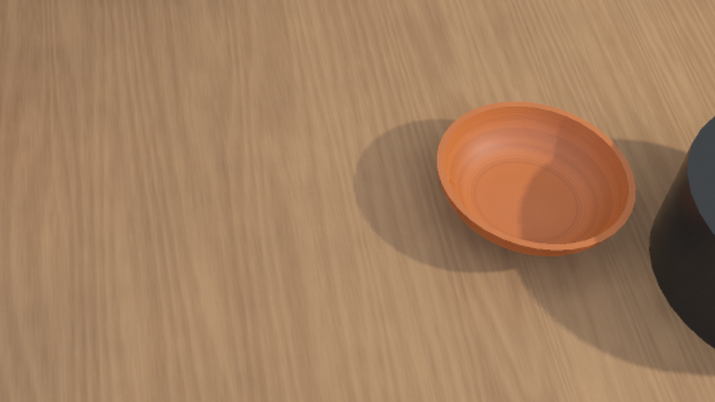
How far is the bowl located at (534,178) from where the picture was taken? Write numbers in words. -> twenty-one inches
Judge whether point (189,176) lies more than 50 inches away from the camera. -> no
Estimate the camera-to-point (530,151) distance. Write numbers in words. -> twenty-two inches
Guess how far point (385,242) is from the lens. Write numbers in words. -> twenty inches
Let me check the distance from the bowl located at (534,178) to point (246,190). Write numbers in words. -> five inches
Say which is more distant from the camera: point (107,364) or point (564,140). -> point (564,140)
